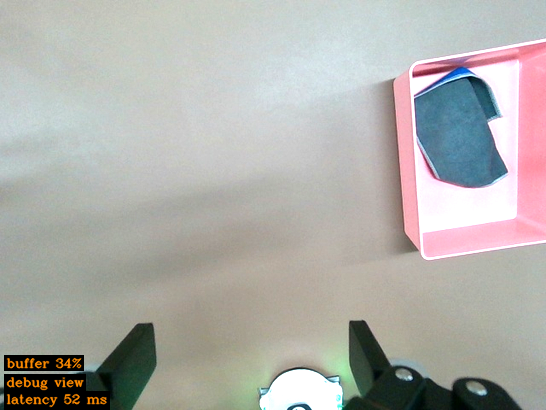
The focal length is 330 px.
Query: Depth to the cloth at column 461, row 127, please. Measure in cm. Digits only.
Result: 58.6
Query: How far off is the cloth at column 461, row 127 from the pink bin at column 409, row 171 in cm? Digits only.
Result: 13.0
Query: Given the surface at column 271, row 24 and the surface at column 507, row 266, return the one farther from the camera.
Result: surface at column 507, row 266
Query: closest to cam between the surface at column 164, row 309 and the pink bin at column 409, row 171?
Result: pink bin at column 409, row 171
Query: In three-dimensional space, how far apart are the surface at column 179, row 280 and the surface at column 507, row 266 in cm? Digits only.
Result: 67.4
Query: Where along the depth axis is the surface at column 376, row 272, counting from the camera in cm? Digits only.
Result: 67.6
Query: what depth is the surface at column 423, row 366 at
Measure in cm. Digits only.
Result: 72.9
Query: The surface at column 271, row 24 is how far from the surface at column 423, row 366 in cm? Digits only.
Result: 76.6
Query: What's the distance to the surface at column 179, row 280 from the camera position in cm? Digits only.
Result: 68.3
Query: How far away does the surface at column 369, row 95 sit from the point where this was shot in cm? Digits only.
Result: 59.3
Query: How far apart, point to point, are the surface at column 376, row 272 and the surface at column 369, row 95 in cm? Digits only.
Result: 34.9
